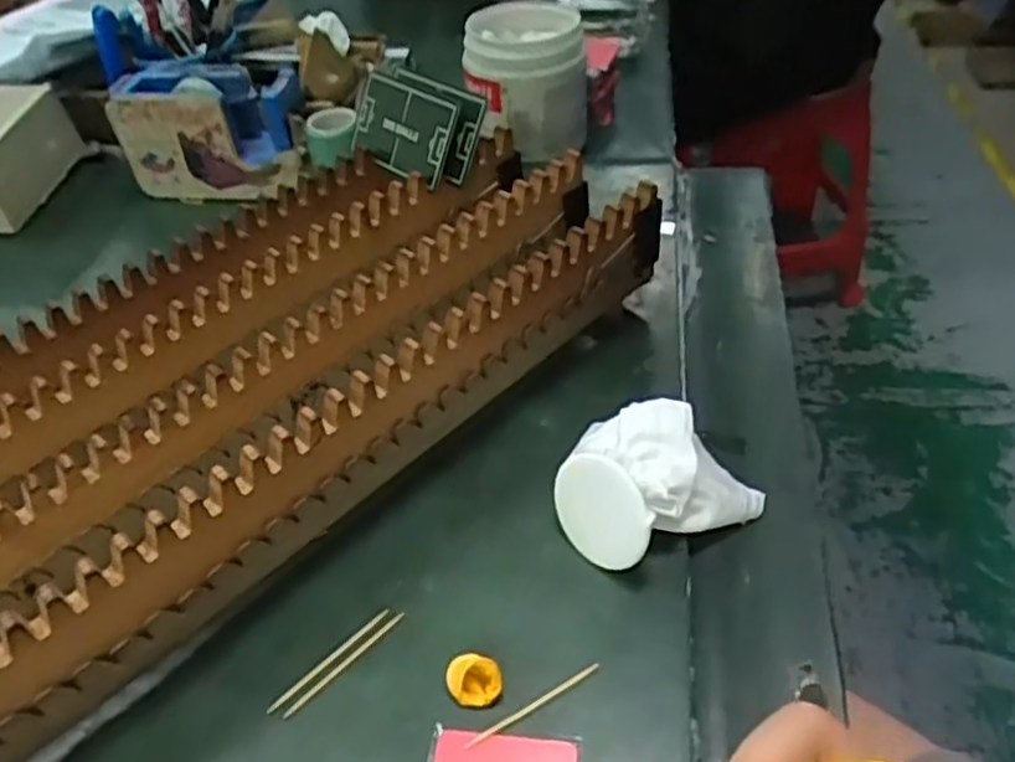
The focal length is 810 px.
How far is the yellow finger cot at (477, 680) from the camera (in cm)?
32.2
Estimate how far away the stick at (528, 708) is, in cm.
32.0
